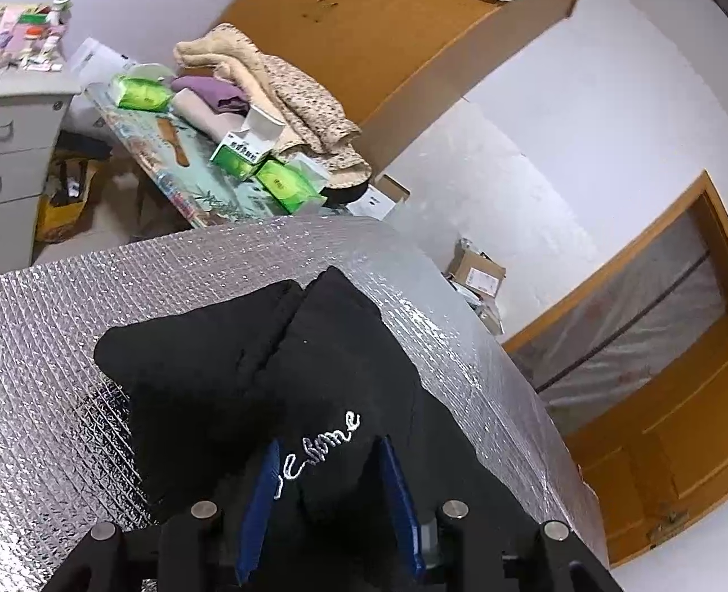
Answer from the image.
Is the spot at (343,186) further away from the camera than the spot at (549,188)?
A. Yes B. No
B. No
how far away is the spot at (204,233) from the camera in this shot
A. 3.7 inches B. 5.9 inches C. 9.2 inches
C. 9.2 inches
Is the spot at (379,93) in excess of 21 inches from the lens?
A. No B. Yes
B. Yes
